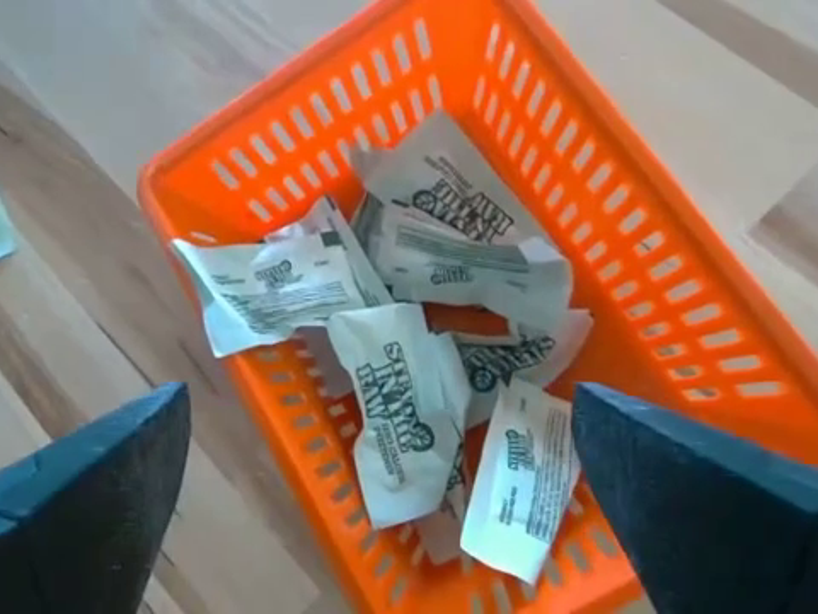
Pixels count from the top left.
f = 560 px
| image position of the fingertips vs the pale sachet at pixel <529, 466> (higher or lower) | higher |
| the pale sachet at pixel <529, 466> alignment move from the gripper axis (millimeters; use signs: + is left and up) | [-42, -36] |
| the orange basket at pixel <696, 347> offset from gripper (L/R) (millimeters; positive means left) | -84 |
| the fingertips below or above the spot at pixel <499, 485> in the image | above |
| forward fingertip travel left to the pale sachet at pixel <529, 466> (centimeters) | 2.9 |
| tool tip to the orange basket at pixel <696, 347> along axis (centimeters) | 3.6 |
